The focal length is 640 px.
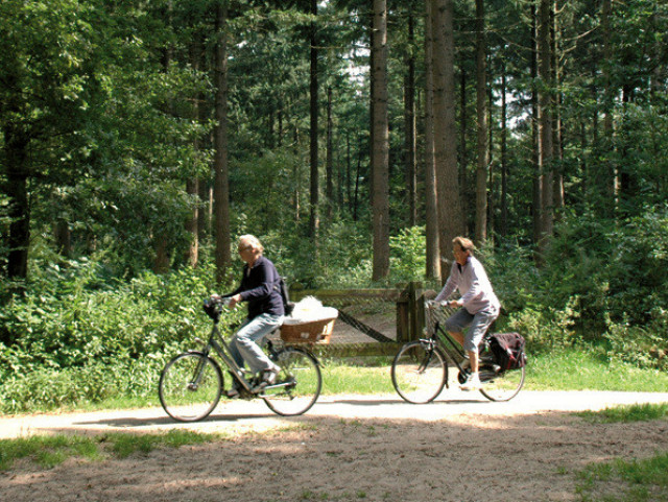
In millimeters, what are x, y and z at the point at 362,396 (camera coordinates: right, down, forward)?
(395, 1997, 8875)

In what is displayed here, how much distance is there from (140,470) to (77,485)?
529 millimetres

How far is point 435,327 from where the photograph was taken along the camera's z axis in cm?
852

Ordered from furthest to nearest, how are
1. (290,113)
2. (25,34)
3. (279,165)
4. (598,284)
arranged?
(290,113), (279,165), (598,284), (25,34)

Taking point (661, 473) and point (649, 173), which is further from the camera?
point (649, 173)

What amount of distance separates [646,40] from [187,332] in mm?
13204

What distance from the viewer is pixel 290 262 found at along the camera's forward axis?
2630cm

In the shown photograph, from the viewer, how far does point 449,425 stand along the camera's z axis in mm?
7062

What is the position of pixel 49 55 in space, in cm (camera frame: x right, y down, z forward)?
(-452, -310, 1025)

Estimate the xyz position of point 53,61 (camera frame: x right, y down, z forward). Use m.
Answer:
(-4.44, -3.01, 10.21)

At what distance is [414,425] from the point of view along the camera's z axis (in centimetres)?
704

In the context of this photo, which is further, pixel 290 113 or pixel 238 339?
pixel 290 113

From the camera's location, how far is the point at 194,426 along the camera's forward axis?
692 centimetres

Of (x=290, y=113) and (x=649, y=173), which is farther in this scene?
(x=290, y=113)

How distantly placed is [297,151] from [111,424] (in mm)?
40475

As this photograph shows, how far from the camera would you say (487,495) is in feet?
15.7

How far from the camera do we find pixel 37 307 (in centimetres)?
876

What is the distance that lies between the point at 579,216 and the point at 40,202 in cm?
1170

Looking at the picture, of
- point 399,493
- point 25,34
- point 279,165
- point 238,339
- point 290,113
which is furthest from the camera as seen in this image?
point 290,113

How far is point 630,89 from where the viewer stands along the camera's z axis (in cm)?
1659

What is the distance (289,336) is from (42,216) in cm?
504

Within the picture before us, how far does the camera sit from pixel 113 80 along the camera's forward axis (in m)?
14.3

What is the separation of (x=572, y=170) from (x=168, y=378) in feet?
45.6
